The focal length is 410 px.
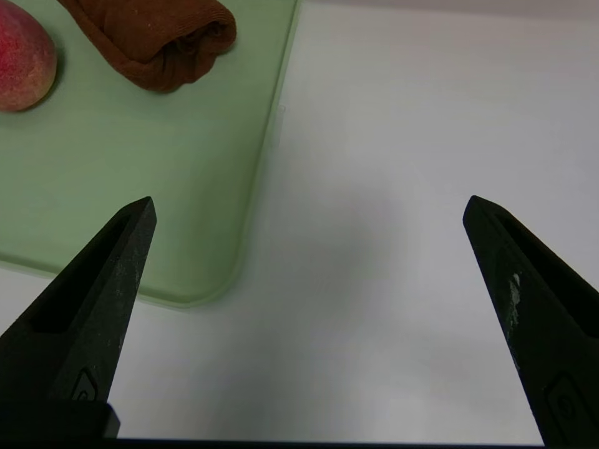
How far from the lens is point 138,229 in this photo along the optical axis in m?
0.104

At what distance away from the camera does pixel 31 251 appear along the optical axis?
0.859 feet

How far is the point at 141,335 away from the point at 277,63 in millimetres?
200

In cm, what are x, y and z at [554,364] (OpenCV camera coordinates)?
(4.9, 2.7, 8.0)

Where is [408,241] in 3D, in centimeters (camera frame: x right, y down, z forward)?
(6.4, 1.0, 24.6)

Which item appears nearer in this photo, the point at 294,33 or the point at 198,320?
the point at 198,320

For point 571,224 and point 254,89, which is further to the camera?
point 254,89

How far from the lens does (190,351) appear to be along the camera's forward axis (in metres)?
0.241

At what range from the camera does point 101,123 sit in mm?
279

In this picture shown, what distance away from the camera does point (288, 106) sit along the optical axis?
0.272m

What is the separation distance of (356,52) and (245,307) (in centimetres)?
18.4

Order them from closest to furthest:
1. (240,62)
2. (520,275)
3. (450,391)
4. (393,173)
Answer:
(520,275)
(450,391)
(393,173)
(240,62)

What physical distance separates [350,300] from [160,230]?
128mm

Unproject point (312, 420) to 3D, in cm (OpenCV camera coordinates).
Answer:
(0.7, 11.0, 22.7)

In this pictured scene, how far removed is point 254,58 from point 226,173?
0.085 m

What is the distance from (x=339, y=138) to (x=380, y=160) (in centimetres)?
3.0

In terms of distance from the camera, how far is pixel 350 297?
241mm

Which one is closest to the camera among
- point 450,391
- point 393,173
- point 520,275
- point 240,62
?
point 520,275

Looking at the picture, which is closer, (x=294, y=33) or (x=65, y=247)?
(x=65, y=247)

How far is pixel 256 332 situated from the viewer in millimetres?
240

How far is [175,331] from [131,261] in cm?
16.1

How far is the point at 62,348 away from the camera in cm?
6.6

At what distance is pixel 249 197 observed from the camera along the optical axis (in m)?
0.257
